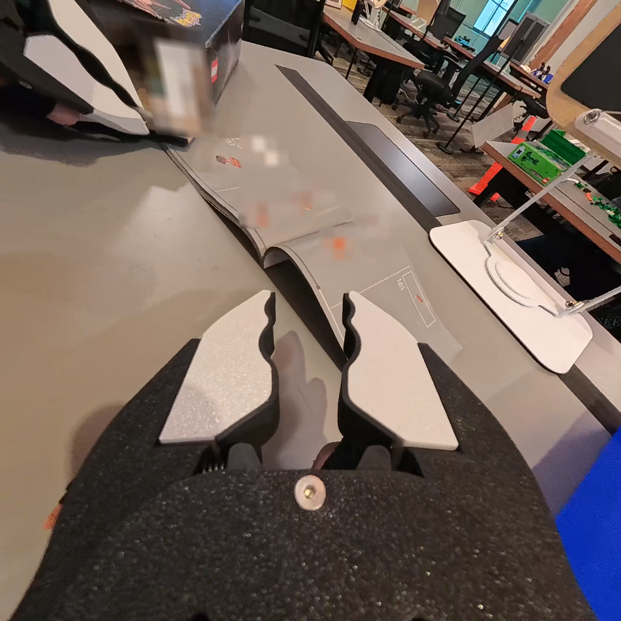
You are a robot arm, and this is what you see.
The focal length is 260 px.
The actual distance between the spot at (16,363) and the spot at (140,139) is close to 0.240 metres.
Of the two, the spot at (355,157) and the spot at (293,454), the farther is the spot at (355,157).
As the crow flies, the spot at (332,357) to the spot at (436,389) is 0.132 metres.
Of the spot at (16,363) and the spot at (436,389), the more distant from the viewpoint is the spot at (16,363).
